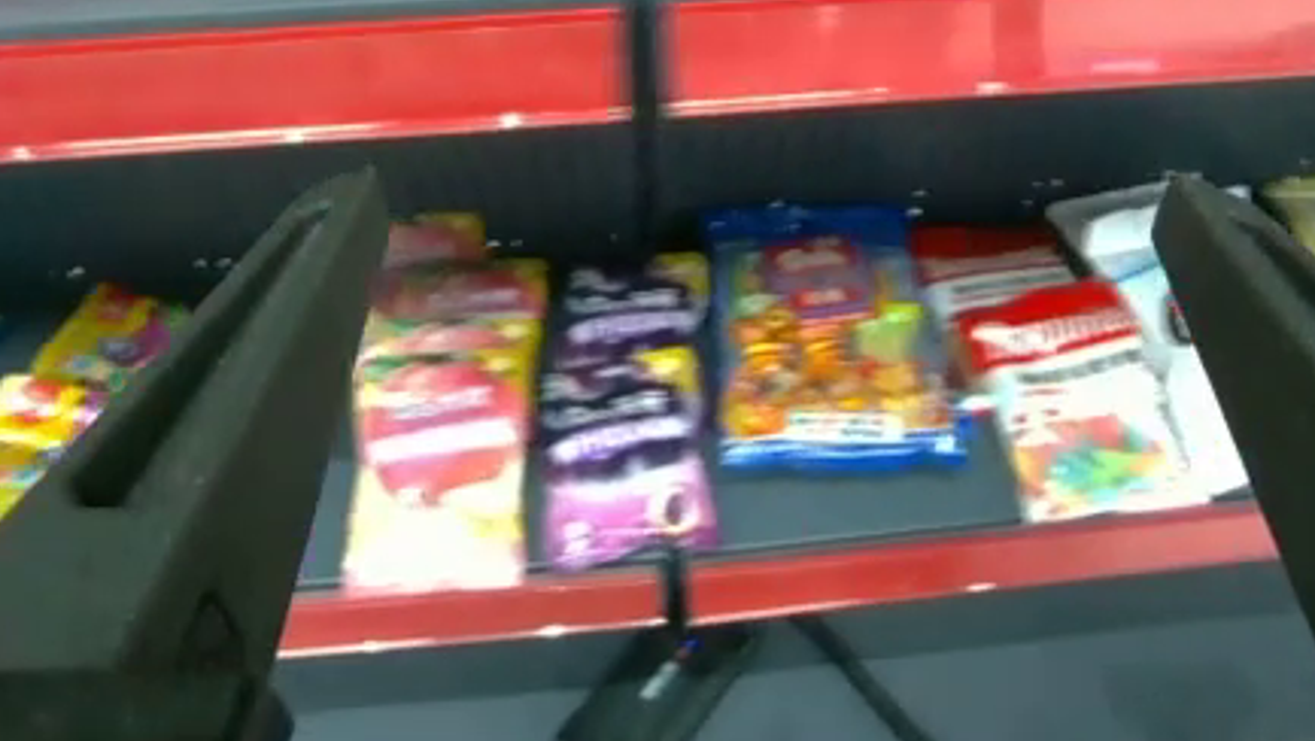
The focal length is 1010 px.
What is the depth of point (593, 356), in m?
0.758
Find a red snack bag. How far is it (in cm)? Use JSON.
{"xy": [1052, 341], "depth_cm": 73.3}
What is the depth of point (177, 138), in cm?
36.2
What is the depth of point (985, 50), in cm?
37.5
